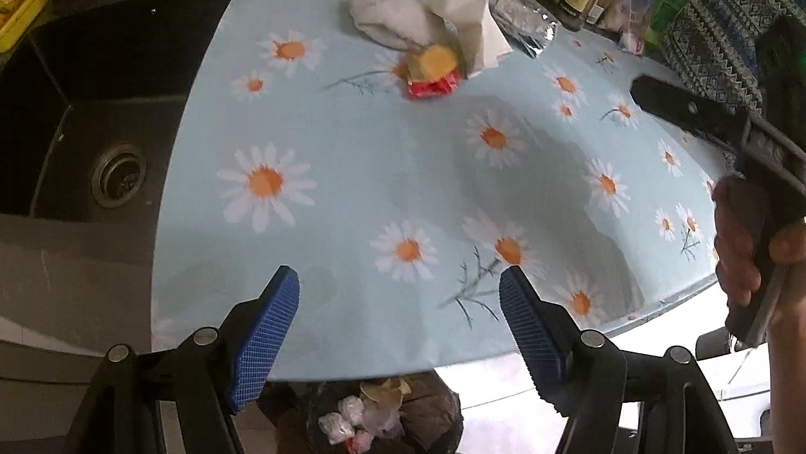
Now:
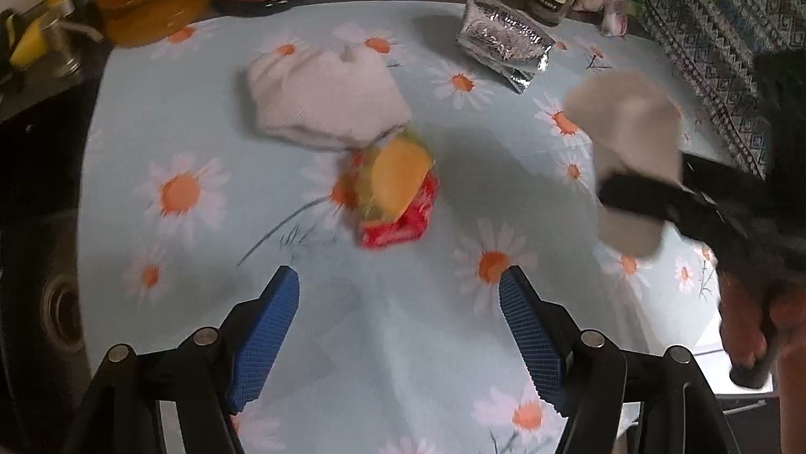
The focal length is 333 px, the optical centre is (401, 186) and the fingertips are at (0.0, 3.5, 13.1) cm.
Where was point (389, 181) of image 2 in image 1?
[431, 63]
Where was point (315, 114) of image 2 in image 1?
[393, 20]
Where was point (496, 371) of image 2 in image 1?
[486, 200]
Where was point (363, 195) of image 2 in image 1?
[413, 68]
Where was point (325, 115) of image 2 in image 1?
[399, 23]
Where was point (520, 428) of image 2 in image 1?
[501, 258]
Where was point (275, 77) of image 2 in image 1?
[370, 0]
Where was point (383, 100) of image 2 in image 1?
[436, 25]
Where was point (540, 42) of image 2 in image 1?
[548, 20]
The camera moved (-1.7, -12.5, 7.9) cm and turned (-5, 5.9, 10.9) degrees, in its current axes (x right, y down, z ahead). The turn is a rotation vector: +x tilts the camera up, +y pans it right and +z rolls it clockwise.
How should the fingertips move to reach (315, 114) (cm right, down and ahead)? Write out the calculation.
Match in image 1: (393, 20)
Lens distortion: too large to triangulate
Estimated depth ~ 17.3 cm
Right of the camera ~ -4.7 cm
Down from the camera ~ -3.9 cm
From the fingertips = (right, down, depth) - fingertips = (-4.7, -3.9, 17.3) - (0.0, 3.5, 13.1) = (-4.7, -7.4, 4.2) cm
Would the fingertips close on that exact spot? no
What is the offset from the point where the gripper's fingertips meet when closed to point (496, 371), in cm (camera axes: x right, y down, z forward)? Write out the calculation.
Match in image 1: (486, 200)
Lens distortion: too large to triangulate
Estimated depth ~ 16.4 cm
Right of the camera ~ 5.5 cm
Down from the camera ~ 10.6 cm
From the fingertips = (right, down, depth) - fingertips = (5.5, 10.6, 16.4) - (0.0, 3.5, 13.1) = (5.5, 7.1, 3.3) cm
Would the fingertips close on that exact spot? no
